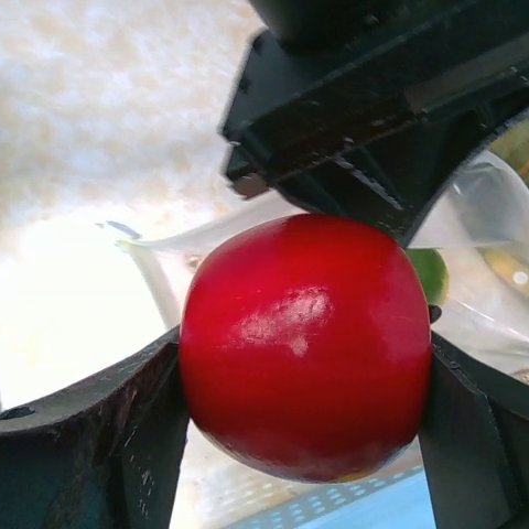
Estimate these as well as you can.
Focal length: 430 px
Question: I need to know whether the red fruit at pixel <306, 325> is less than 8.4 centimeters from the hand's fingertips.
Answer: yep

